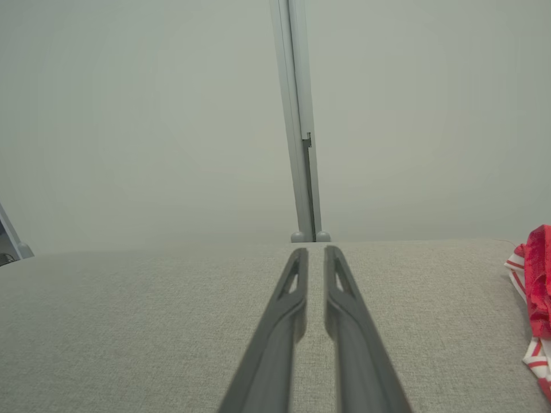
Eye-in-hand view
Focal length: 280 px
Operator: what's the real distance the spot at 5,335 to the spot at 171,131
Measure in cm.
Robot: 56.6 centimetres
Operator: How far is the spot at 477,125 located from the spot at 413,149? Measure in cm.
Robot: 14.3 centimetres
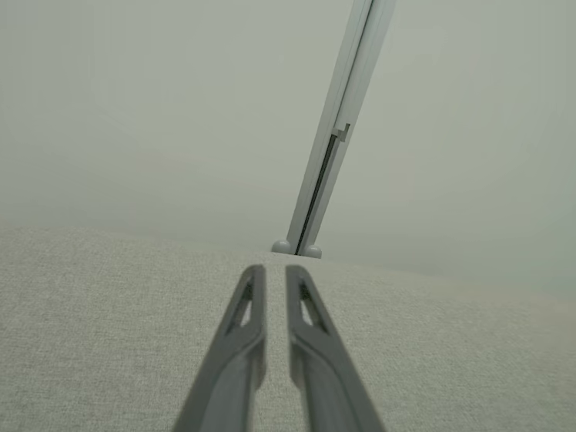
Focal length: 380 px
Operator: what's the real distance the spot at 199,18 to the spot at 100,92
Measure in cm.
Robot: 20.5 centimetres
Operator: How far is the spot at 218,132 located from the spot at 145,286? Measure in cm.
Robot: 43.7 centimetres
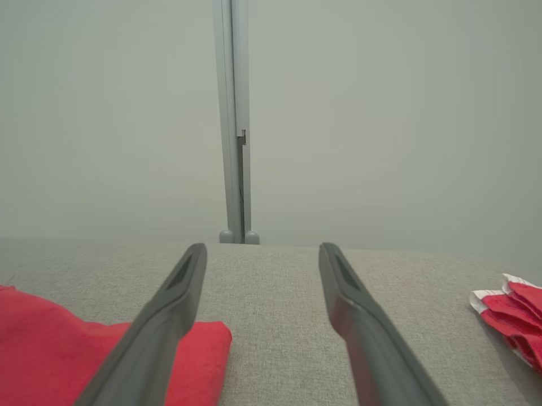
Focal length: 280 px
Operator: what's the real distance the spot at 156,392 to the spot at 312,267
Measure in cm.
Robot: 31.8 centimetres
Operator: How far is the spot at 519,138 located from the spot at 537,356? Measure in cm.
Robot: 61.8 centimetres
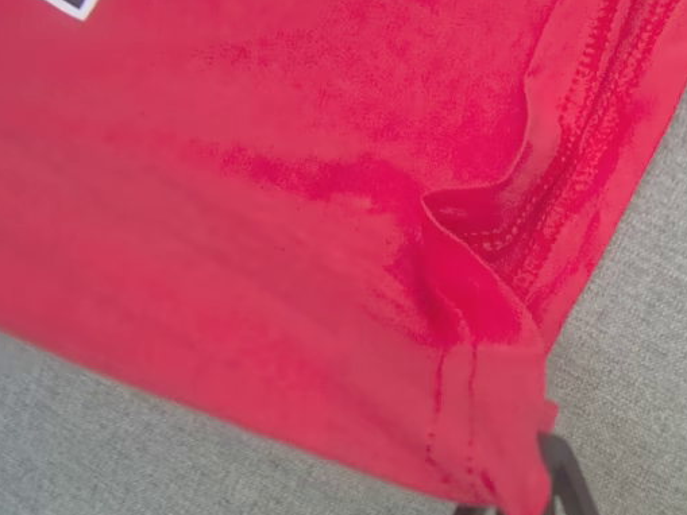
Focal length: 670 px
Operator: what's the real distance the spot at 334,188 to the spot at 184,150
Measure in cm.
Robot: 3.6 centimetres
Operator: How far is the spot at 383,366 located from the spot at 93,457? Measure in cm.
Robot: 8.5 centimetres
